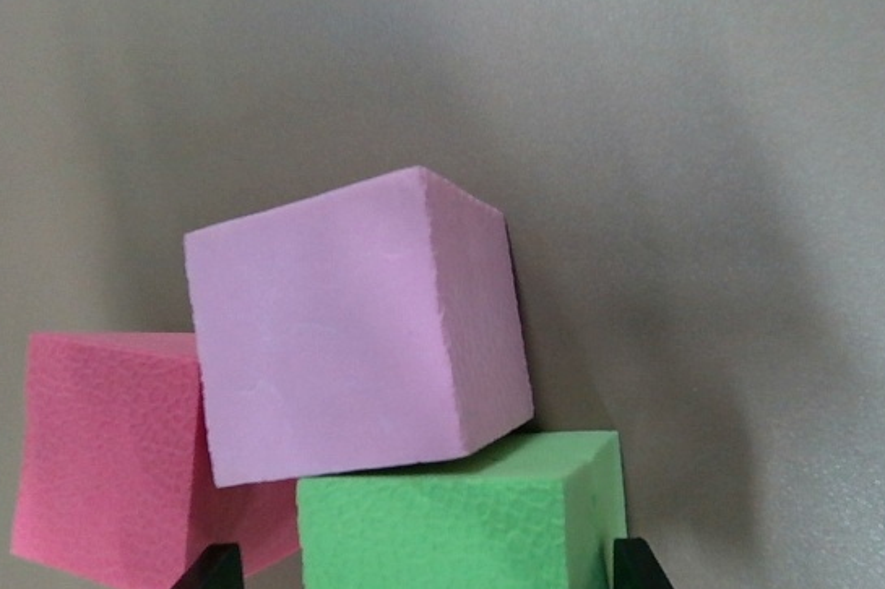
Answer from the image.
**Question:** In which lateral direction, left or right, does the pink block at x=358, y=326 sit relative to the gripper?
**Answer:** Left.

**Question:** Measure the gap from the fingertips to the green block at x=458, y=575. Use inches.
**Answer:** 1.9 inches.

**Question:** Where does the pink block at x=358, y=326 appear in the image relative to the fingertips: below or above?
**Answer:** Above.

